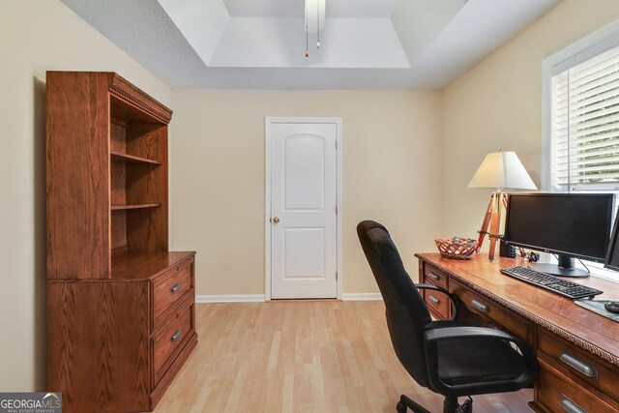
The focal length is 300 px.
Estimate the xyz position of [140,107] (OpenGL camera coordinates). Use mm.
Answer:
(-1136, 664, -2016)

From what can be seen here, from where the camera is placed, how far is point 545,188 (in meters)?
2.02

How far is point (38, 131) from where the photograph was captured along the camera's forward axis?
5.59ft

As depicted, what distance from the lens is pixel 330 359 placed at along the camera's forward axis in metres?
2.27

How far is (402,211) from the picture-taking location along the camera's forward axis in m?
3.51

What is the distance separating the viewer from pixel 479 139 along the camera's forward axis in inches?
109

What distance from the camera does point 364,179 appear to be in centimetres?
348

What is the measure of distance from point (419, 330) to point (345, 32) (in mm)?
2619

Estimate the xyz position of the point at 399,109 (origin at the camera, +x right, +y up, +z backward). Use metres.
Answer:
(1.05, 1.12, -3.47)

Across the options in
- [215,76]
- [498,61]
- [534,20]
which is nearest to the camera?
[534,20]

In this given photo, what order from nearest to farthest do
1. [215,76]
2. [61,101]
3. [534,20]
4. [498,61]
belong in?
[61,101] → [534,20] → [498,61] → [215,76]

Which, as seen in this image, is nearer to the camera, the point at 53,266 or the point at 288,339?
the point at 53,266

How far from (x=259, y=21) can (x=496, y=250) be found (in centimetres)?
286

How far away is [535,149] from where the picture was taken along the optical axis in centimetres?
210

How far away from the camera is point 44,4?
1.75m

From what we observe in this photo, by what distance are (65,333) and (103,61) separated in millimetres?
1901

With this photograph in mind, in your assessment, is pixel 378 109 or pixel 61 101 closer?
pixel 61 101

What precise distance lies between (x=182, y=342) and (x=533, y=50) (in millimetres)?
3303

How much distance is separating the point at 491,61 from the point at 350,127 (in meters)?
1.44

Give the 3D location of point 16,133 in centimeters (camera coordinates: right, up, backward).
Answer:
(-154, 38, -158)

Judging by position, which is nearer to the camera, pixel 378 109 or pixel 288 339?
pixel 288 339

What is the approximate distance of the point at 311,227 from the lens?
3.46m

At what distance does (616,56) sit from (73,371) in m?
3.38
